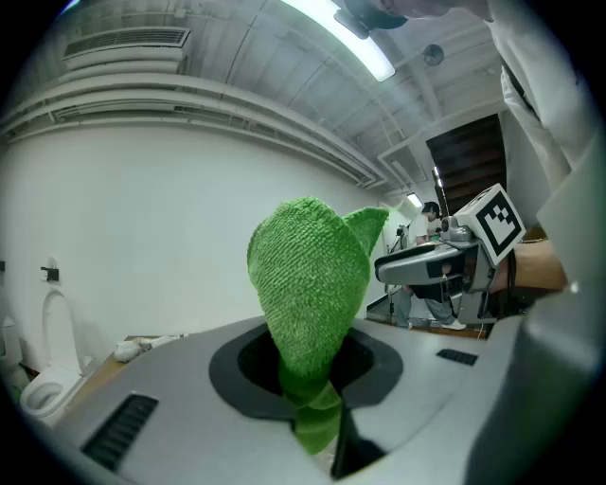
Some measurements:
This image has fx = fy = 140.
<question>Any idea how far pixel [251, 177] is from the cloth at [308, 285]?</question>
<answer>1549 mm</answer>
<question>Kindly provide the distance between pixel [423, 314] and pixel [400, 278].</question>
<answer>2330 mm</answer>
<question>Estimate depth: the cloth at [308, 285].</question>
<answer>55 mm</answer>
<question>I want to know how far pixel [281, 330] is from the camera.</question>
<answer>59 mm</answer>
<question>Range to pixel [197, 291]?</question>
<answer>941 mm</answer>
